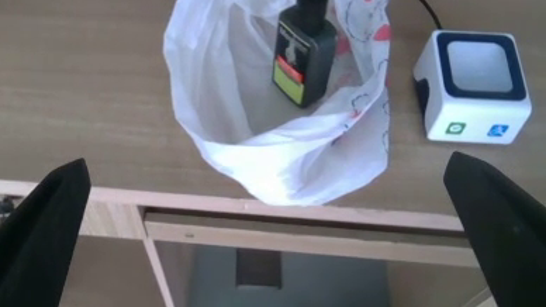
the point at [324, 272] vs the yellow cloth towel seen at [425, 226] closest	Yellow cloth towel not found
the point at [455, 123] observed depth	492 mm
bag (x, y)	[286, 71]
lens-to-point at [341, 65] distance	538 mm
